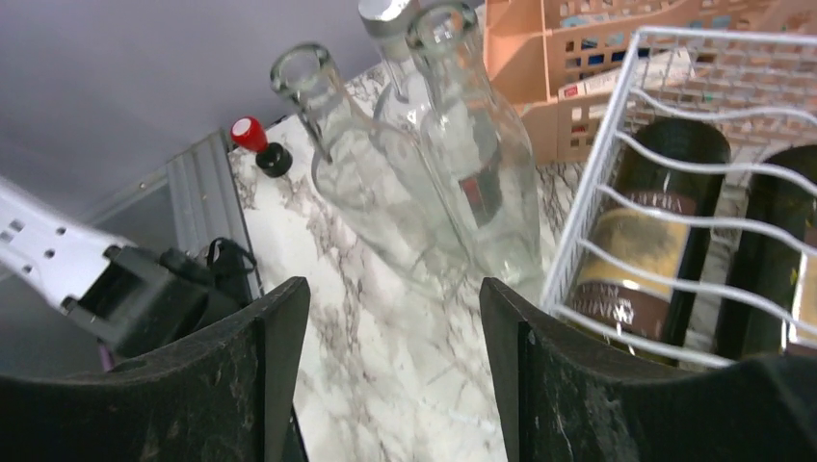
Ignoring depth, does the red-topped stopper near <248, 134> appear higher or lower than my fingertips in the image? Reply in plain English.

The red-topped stopper near <248, 134> is higher in the image.

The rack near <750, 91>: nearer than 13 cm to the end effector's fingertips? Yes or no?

No

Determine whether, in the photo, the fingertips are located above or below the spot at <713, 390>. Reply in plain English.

The fingertips appear above the spot at <713, 390> in the photo.

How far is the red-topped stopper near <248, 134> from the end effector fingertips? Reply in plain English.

The gap is 38.0 cm.

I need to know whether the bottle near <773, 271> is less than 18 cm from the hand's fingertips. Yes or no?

No

